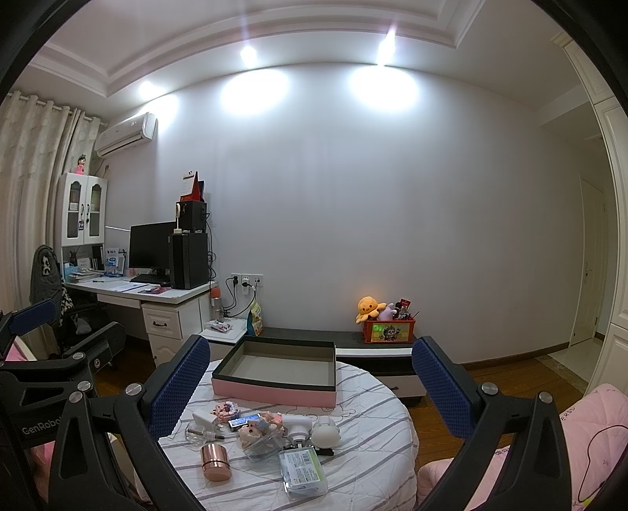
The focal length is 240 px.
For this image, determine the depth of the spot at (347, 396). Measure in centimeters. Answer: 48.0
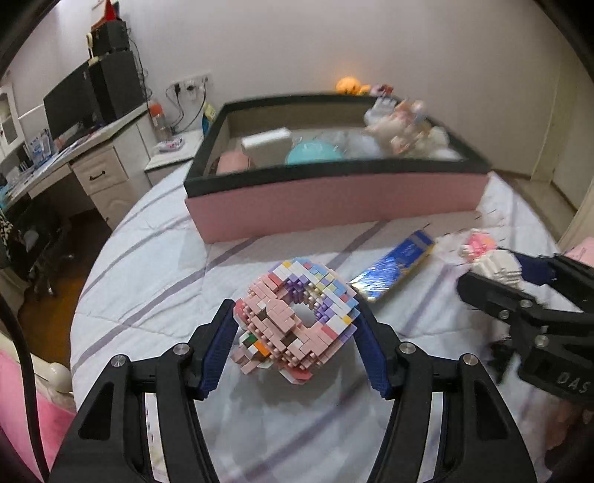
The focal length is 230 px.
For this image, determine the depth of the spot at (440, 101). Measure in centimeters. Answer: 105.8
